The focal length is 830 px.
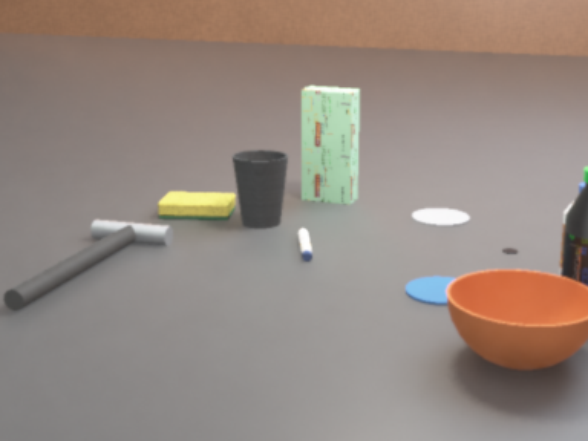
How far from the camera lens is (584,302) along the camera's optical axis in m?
0.828

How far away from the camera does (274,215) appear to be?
1257 millimetres

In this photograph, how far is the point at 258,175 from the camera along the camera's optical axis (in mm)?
1224

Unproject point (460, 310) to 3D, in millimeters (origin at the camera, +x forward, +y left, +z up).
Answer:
(781, -158, -85)

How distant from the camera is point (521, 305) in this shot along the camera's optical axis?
0.877 metres

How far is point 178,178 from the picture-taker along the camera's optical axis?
5.143 ft

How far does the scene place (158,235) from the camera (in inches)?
46.15

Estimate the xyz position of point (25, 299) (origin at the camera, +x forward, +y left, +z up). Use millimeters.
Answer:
(959, 291, -86)

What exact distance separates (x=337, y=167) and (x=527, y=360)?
2.193 ft

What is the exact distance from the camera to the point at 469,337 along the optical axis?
30.87 inches

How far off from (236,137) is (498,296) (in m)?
1.172

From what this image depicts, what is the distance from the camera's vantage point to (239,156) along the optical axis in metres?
1.276

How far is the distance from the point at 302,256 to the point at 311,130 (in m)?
0.332

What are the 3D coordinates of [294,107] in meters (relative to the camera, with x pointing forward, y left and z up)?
(2.402, -0.004, 0.323)

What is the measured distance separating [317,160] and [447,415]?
28.66 inches

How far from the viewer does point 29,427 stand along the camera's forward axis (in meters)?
0.722
